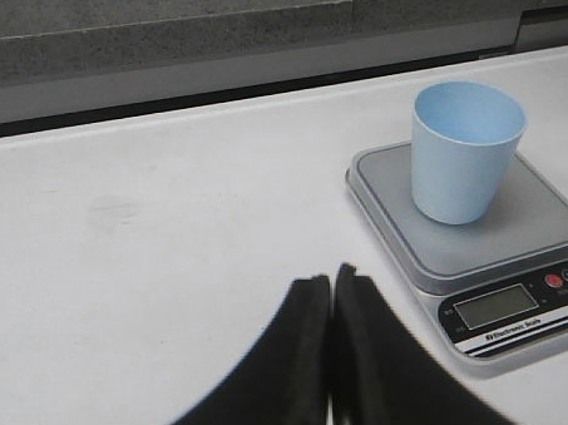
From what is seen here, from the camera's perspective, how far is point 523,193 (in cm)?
46.5

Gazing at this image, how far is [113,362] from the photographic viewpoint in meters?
0.405

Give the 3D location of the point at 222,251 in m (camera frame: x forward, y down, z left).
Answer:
(0.473, 0.029, 0.046)

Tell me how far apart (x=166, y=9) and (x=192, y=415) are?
537 mm

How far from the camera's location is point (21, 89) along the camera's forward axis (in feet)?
1.844

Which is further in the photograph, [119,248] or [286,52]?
[286,52]

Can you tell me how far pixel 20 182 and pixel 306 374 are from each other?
0.503 metres

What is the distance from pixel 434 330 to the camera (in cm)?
41.4

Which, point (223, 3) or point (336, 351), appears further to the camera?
point (223, 3)

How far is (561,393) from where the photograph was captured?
382 mm

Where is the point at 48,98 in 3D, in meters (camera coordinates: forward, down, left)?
(0.575, -0.104, 0.213)

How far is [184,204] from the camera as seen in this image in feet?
1.679

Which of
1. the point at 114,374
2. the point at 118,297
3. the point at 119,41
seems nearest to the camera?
the point at 114,374

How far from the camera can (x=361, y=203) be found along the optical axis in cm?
48.5

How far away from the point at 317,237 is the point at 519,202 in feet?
0.515

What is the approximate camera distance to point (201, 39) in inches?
22.16

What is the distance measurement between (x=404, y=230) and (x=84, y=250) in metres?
0.238

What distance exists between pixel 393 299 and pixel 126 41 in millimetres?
321

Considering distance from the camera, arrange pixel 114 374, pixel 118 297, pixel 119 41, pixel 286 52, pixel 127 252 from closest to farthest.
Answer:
pixel 114 374, pixel 118 297, pixel 127 252, pixel 119 41, pixel 286 52

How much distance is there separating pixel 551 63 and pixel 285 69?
311mm

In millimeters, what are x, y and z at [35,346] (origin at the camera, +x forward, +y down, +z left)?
(415, 85, 158)

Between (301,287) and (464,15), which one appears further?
(464,15)

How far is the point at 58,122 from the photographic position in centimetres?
59.4
